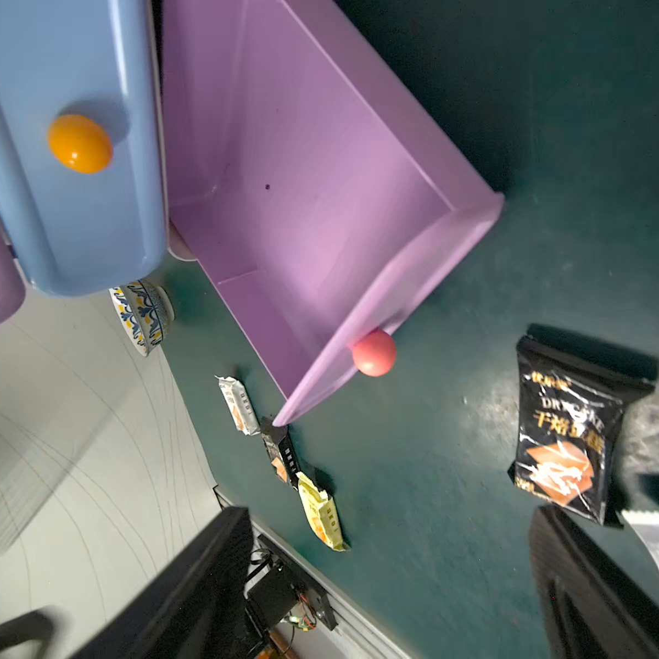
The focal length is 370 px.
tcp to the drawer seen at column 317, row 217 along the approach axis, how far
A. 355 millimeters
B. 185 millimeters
B. 185 millimeters
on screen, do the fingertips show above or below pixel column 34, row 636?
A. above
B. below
A. above
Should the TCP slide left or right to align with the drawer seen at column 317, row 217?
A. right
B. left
B. left
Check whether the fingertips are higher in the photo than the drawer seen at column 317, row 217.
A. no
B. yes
A. no
